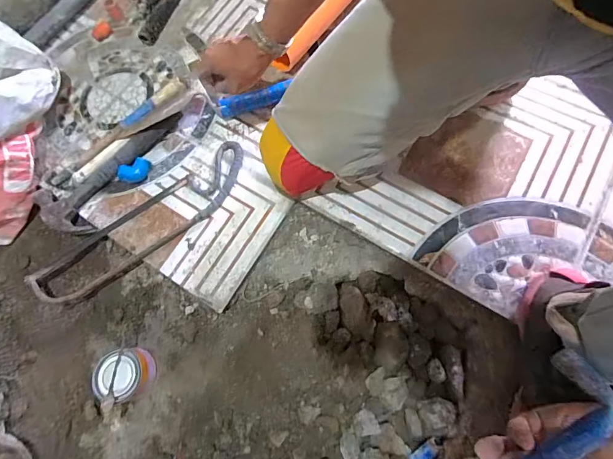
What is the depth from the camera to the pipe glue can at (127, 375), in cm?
55.9
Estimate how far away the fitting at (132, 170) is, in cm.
65.3
